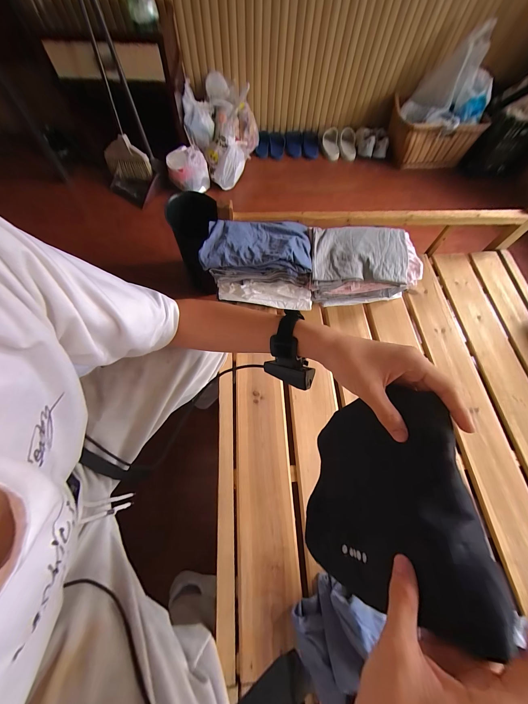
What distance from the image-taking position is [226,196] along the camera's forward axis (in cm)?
149.2

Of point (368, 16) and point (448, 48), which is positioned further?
point (448, 48)

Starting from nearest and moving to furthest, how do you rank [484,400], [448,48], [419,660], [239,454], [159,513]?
[419,660] < [239,454] < [484,400] < [159,513] < [448,48]

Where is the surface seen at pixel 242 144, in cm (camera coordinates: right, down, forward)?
(-12.3, -117.6, 144.4)

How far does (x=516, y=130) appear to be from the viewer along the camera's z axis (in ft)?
5.131

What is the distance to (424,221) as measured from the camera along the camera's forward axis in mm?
763

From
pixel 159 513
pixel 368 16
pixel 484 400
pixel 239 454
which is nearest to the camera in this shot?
pixel 239 454

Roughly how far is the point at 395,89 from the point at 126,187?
1.867 metres

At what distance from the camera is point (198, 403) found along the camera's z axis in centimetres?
88.7

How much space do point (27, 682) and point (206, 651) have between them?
12.39 inches

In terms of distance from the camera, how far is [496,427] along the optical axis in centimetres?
63.0

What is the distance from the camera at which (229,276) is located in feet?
2.118

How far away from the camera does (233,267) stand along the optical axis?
2.063ft

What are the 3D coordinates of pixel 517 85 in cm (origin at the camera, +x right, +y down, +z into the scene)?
(162.4, -170.9, 162.9)

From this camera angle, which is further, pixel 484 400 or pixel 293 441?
pixel 484 400

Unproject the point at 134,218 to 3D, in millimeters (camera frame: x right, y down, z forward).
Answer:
(-712, -736, 1403)

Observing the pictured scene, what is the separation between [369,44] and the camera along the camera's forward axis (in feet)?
4.803

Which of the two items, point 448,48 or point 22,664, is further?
point 448,48

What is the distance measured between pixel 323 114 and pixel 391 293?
1.814 m

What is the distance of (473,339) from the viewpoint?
735 millimetres

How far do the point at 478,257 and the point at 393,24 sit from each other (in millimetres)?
1657

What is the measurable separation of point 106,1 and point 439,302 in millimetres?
2167

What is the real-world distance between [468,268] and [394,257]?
1.233 ft
